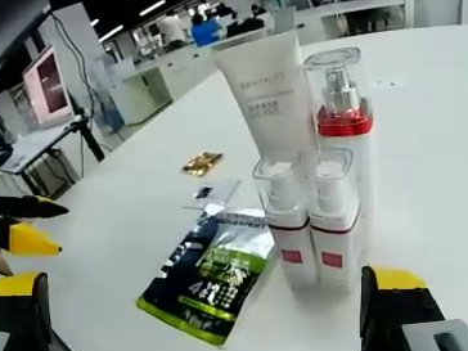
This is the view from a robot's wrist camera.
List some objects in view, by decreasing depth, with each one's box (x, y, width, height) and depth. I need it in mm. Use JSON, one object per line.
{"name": "computer monitor", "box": [23, 46, 50, 81], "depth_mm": 776}
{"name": "gold foil packet", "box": [181, 152, 43, 25], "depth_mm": 475}
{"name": "green black foil pouch", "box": [138, 210, 136, 136], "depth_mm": 239}
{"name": "white squeeze tube", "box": [216, 31, 99, 127], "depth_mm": 176}
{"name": "white squeeze tube", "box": [253, 158, 66, 131], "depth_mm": 153}
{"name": "white squeeze tube", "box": [309, 149, 52, 143], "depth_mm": 136}

